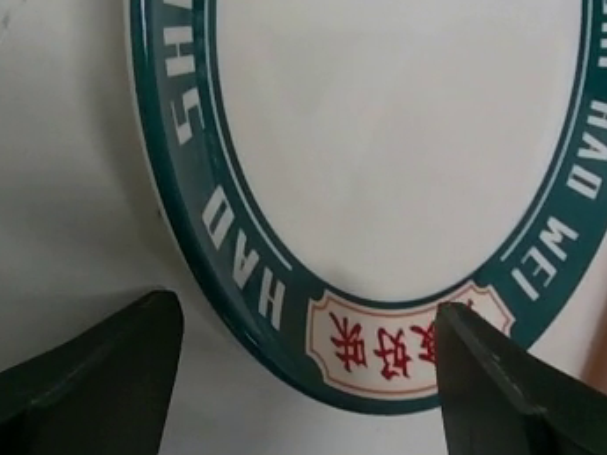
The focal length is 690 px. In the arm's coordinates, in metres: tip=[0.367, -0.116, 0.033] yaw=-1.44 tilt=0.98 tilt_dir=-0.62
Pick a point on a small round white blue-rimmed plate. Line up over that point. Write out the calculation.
Small round white blue-rimmed plate: pixel (393, 4)
Where the gripper would land: (288, 307)
Error right in the picture ≈ 0.048 m
Error up in the picture ≈ 0.068 m
Picture right, in the arm's axes = (cos(yaw), sin(yaw)) = (cos(-1.44), sin(-1.44)) = (0.130, -0.991)
Picture up, in the arm's axes = (-sin(yaw), cos(yaw)) = (0.991, 0.130)
Move = error right × picture right + error up × picture up = 0.048 × (0.130, -0.991) + 0.068 × (0.991, 0.130) = (0.074, -0.039) m
Target = tip + move = (0.367, -0.116) + (0.074, -0.039) = (0.441, -0.155) m
Length of the move = √(0.074² + (-0.039)²) = 0.084 m
Already lined up (within 0.02 m)? 0.084 ≥ 0.02, so no
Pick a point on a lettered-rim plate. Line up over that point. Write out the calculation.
Lettered-rim plate: pixel (354, 352)
Where the gripper would land: (288, 307)
Error right in the picture ≈ 0.023 m
Error up in the picture ≈ -0.017 m
Picture right, in the arm's axes = (cos(yaw), sin(yaw)) = (cos(-1.44), sin(-1.44)) = (0.130, -0.991)
Picture up, in the arm's axes = (-sin(yaw), cos(yaw)) = (0.991, 0.130)
Move = error right × picture right + error up × picture up = 0.023 × (0.130, -0.991) + (-0.017) × (0.991, 0.130) = (-0.014, -0.025) m
Target = tip + move = (0.367, -0.116) + (-0.014, -0.025) = (0.353, -0.141) m
Length of the move = √((-0.014)² + (-0.025)²) = 0.029 m
Already lined up (within 0.02 m)? 0.029 ≥ 0.02, so no
